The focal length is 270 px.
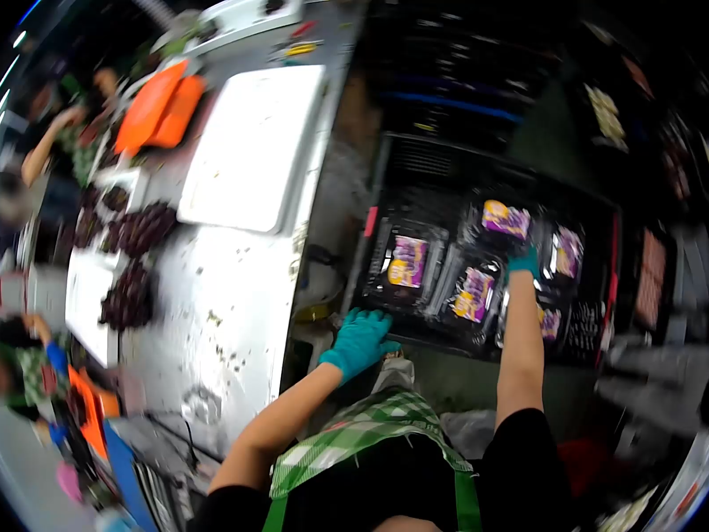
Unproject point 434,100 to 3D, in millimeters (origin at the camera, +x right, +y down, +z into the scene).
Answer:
(467, -971, 1336)

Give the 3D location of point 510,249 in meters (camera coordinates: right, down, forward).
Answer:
(0.378, -0.041, 0.580)

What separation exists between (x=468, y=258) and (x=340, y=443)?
0.574m

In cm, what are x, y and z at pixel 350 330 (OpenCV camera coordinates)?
(-0.7, 10.8, 44.6)

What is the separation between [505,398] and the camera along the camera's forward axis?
0.278 m

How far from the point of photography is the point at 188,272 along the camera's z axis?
58.3 centimetres

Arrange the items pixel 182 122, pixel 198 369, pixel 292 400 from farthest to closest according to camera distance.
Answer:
pixel 182 122 > pixel 198 369 > pixel 292 400

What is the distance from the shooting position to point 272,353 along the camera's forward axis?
50.1 centimetres

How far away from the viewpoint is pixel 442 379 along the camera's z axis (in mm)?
1211

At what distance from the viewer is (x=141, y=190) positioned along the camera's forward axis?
2.172ft

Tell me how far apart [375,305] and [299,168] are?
0.355 m

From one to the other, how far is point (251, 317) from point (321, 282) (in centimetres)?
47.1

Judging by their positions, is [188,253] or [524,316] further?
[188,253]

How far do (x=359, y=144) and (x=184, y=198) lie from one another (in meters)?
0.737

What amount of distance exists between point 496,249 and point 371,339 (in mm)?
380

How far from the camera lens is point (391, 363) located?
1184mm

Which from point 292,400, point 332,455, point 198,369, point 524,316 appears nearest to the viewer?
point 332,455

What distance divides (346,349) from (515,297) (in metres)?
0.296

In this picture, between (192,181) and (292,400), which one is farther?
(192,181)

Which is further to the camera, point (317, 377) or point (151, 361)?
point (151, 361)

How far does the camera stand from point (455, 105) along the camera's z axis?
4.217 feet

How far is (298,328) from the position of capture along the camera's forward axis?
1091mm

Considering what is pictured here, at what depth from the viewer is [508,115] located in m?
1.162
